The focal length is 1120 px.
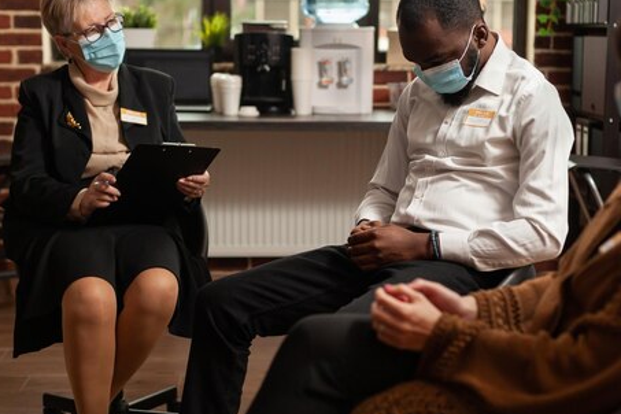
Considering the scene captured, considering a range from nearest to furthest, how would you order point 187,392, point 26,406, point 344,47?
point 187,392
point 26,406
point 344,47

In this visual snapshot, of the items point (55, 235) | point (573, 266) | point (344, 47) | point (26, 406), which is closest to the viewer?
point (573, 266)

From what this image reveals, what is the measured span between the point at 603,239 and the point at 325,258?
2.93ft

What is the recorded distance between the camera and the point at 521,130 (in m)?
2.41

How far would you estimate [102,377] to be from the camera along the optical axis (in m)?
2.59

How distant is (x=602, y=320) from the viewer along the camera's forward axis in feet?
4.82

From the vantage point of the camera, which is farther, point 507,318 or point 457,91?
point 457,91

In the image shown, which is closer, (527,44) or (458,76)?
(458,76)

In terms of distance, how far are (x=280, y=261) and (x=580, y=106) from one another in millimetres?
2460

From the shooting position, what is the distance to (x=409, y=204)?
2563 mm

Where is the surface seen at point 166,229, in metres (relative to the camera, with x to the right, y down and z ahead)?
(-0.36, 0.06, 2.80)

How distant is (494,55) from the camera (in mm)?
2502

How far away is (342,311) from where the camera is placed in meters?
2.15

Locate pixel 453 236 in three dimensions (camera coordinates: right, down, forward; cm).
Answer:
(30, 6, 238)

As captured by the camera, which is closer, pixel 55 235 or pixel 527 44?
pixel 55 235

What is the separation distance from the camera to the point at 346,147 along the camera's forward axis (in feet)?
15.3

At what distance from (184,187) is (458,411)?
1266mm

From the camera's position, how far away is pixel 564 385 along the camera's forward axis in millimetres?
1510

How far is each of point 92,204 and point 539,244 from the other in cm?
104

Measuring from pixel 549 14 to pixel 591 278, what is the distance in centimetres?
332

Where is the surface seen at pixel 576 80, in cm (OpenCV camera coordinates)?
(111, -53, 464)

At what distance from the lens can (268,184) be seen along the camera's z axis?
469cm

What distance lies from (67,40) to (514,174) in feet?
3.77
